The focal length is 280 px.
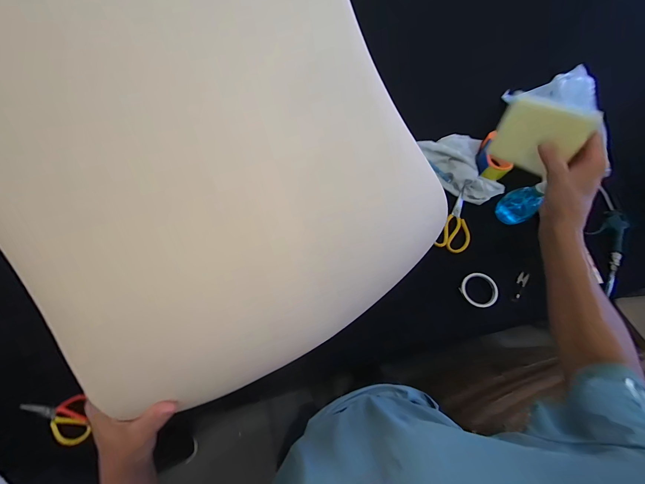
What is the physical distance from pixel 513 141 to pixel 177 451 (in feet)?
5.236

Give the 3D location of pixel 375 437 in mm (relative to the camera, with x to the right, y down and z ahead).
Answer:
(64, 234, 341)

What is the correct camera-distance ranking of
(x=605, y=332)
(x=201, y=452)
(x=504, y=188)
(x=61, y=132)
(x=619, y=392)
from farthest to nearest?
(x=201, y=452) > (x=504, y=188) > (x=605, y=332) > (x=619, y=392) > (x=61, y=132)

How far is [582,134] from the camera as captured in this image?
38.7cm

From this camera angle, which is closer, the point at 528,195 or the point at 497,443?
the point at 497,443

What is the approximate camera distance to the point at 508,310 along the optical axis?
0.748m

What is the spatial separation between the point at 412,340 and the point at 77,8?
0.924 m

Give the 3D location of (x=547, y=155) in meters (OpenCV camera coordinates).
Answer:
(0.330, -0.127, 0.417)

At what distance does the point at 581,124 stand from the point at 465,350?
58.4 cm

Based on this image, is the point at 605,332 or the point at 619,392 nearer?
the point at 619,392

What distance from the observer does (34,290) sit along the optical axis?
27.8cm

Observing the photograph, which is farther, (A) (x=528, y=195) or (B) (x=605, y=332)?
(A) (x=528, y=195)

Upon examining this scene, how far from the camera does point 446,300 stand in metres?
0.779

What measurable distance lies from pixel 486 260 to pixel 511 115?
445 mm

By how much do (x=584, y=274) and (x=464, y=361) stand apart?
43.7cm

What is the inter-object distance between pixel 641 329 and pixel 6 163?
198.7cm

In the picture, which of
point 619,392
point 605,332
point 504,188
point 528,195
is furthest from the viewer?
point 504,188

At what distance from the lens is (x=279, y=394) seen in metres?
1.325

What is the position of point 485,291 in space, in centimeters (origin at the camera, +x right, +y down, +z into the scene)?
(43.9, 13.3, 76.5)

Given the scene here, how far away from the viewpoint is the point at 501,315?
743 mm

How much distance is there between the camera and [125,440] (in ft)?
0.986

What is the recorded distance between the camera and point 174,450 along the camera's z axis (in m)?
1.207

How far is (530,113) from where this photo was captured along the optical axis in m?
0.421
